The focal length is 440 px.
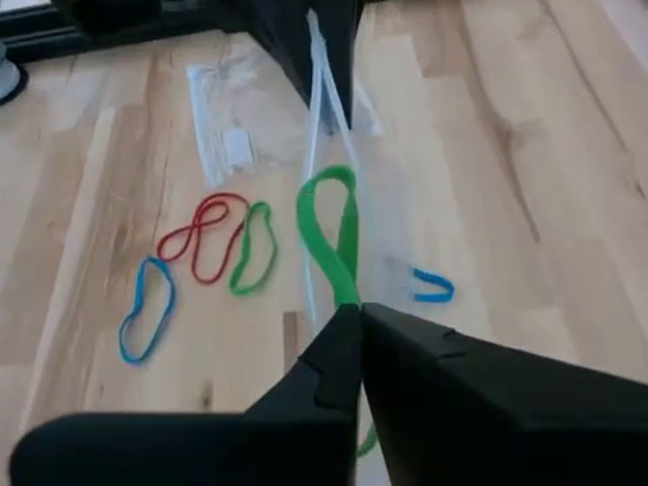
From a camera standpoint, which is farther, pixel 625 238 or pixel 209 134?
pixel 209 134

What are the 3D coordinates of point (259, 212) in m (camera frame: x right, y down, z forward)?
(-0.050, -0.023, 0.338)

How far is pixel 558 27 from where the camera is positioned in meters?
0.402

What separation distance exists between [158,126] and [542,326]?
35.3 centimetres

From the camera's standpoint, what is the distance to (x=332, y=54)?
133 millimetres

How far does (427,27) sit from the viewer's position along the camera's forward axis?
1.390ft

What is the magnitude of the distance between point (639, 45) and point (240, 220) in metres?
0.370

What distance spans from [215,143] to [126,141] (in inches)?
3.48

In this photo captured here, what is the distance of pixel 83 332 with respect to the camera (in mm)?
305

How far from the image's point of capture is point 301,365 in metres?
0.071

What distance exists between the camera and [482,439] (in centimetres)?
4.6

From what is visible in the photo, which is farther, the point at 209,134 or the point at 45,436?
the point at 209,134

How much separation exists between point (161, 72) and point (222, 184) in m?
0.171

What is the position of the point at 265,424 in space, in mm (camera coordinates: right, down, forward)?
(-5, 14, 34)

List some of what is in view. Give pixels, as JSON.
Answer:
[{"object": "green rubber band", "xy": [327, 236]}]

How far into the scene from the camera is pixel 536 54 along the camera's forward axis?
1.272 feet

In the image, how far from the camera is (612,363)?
255mm

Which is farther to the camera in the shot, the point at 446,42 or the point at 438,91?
the point at 446,42
